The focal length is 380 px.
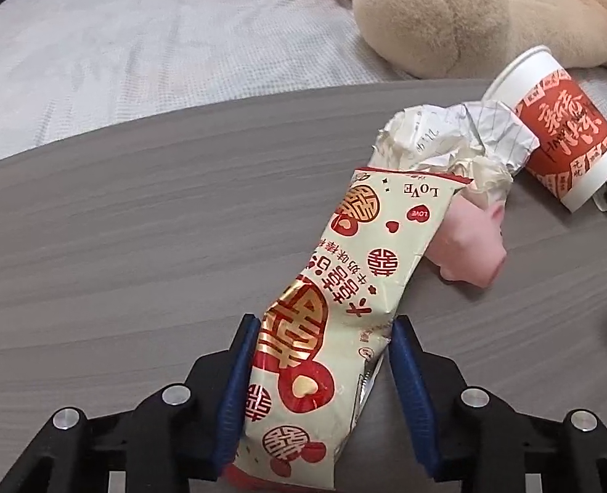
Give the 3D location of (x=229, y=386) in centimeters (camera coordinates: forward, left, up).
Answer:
(8.6, 1.8, -3.4)

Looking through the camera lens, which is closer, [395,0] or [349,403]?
[349,403]

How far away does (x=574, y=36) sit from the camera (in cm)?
39.7

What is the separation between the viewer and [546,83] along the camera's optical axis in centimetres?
15.7

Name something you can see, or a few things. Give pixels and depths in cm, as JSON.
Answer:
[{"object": "grey wooden table", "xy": [78, 248], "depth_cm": 17.1}]

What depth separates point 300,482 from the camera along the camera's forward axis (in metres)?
0.087

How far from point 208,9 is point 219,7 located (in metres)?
0.019

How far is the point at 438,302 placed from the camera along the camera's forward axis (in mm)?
157

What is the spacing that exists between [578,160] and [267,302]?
170 millimetres

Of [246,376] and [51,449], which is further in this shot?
[246,376]

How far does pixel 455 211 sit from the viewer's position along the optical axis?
146 mm

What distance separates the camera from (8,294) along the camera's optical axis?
0.155m

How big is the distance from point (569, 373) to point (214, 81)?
443 mm

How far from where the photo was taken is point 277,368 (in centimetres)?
10.0

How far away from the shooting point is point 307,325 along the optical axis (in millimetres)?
107

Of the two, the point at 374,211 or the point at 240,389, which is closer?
the point at 240,389

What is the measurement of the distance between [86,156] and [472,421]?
0.241 m

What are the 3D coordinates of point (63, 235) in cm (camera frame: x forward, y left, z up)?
(17.6, 13.0, 0.5)
